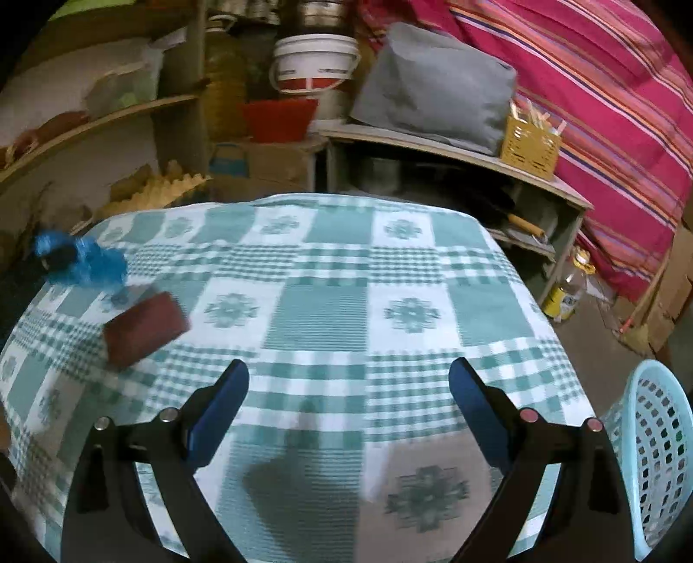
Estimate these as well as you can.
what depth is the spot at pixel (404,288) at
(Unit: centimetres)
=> 25.1
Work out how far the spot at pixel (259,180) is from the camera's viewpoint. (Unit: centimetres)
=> 64.1
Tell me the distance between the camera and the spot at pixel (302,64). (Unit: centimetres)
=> 63.3
